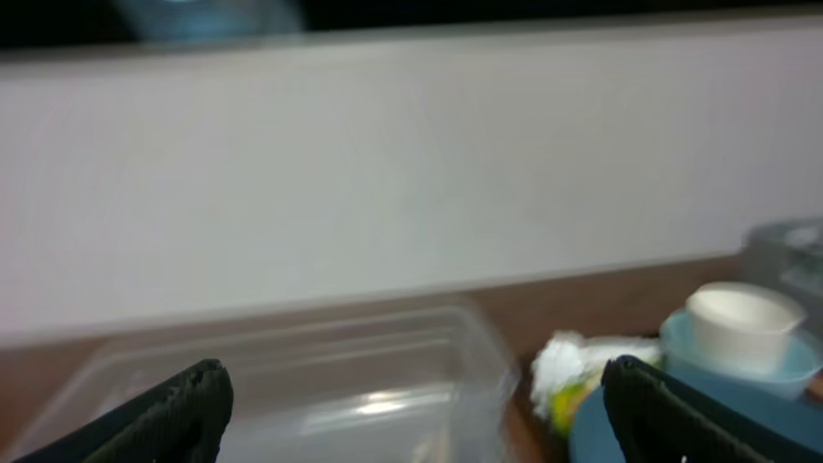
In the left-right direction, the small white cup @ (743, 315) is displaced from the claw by 12.1 inches to the right.
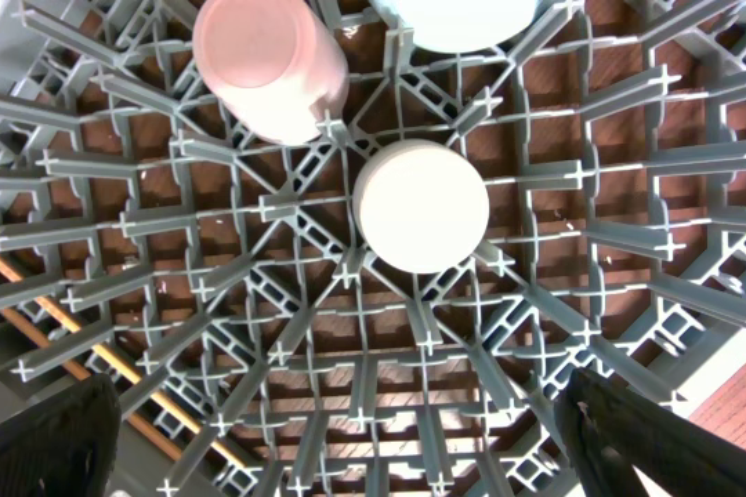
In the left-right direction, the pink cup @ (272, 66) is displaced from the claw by 1.0 inches to the left.
